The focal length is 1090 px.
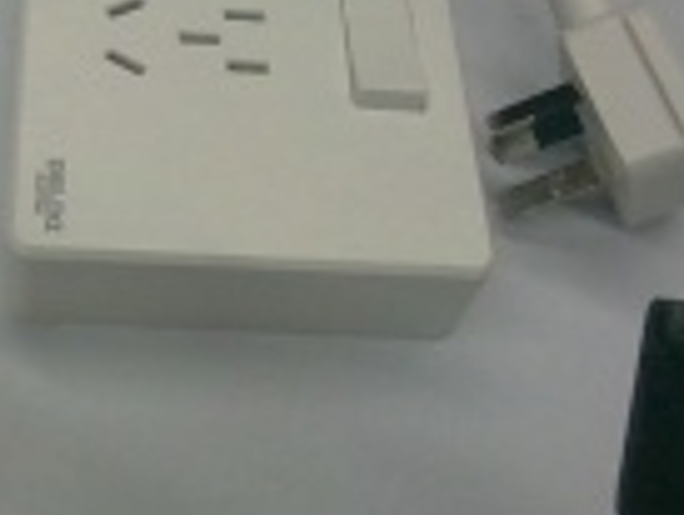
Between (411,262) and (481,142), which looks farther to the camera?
(481,142)

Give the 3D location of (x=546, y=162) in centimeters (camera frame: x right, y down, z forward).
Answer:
(4.1, -2.0, 24.6)

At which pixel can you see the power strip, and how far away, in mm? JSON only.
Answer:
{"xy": [247, 67], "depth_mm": 209}

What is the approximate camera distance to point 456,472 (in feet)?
0.673

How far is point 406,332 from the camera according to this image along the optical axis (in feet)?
0.703

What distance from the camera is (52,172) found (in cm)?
18.6

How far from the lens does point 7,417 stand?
0.186 m

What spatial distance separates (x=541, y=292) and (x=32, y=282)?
0.336 ft

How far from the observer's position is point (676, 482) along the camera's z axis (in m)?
0.098

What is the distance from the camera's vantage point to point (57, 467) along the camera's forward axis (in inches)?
7.26

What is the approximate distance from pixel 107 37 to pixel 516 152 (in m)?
0.091

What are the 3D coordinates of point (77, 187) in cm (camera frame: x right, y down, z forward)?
(-4.6, -1.2, 18.6)

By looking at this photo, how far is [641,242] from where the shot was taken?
0.798 ft

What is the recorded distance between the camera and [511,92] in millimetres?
254

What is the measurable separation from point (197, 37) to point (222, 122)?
0.068 ft

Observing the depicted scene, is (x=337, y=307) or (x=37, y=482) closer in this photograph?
(x=37, y=482)

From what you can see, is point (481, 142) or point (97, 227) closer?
point (97, 227)

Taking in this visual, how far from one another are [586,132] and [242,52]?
0.233 feet
